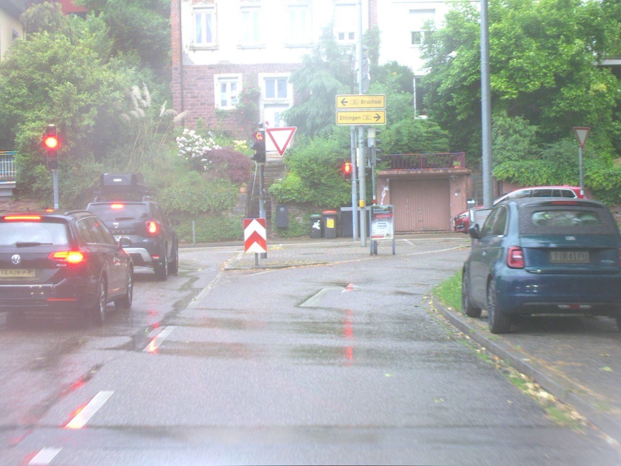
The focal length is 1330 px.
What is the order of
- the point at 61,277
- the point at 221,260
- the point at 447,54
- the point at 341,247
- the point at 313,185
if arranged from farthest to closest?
the point at 447,54 → the point at 313,185 → the point at 341,247 → the point at 221,260 → the point at 61,277

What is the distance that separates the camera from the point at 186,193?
2024 inches

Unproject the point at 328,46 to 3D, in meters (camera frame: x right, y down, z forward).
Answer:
(0.76, -7.93, 56.70)

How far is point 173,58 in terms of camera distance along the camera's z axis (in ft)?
225

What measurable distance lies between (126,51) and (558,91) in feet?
74.1

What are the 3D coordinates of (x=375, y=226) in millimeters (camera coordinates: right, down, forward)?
(1819, -183, 37517)

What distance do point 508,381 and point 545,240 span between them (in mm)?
3095

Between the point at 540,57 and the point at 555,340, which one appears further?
the point at 540,57

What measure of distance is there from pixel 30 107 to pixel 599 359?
42.0m

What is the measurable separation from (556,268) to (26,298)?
6.17 m

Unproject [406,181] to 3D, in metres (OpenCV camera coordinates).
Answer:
(3.69, -1.99, 51.28)

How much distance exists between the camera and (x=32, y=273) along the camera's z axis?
51.8 feet

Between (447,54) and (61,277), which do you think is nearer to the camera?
(61,277)

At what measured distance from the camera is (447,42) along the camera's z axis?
56179 millimetres

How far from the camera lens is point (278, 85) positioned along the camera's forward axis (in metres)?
59.5

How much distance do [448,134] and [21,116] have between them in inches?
667

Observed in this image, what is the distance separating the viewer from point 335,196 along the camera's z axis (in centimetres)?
5170

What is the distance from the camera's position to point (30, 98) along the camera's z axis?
5167 centimetres

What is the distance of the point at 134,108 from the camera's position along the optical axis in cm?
5442

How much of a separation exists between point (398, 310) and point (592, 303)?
2343cm

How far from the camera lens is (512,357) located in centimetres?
1316

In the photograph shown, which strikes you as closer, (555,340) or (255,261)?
(555,340)

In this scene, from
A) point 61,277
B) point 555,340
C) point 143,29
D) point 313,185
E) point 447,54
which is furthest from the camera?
point 143,29
